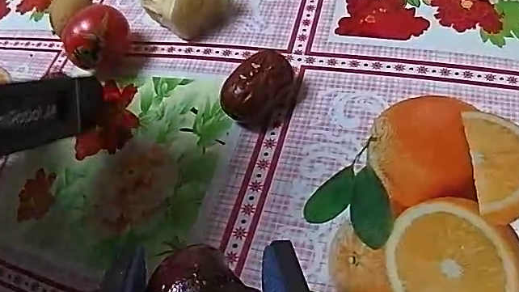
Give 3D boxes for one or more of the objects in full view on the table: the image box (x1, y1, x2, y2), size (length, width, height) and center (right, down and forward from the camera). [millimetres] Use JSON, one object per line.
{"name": "small brown fruit", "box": [220, 49, 296, 129], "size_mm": [29, 20, 15], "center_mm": [1, -20, 191]}

